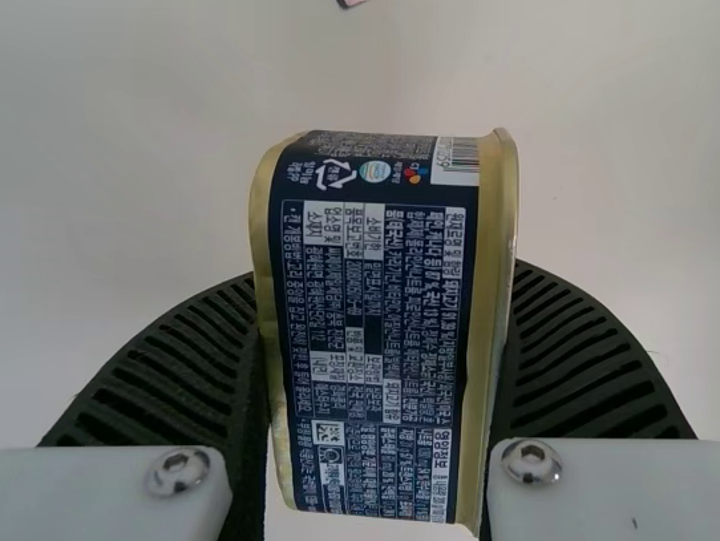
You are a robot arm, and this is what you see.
Judging by the image, how wide do you think the can is? Report lengths in centimetres. Reply in plain English.
Answer: About 4.8 cm across.
The can at pixel (385, 231) is how far from the screw at pixel (178, 471)? Report lengths in centimetres. Reply in plain English.
Answer: About 4.9 cm.
length the can please
Report lengths in centimetres. Reply in plain English.
Answer: It's about 8.4 cm long.
Is the can nearer the camera than the screw at pixel (178, 471), or is it the reverse? Reply in plain English.
Answer: The screw is in front.
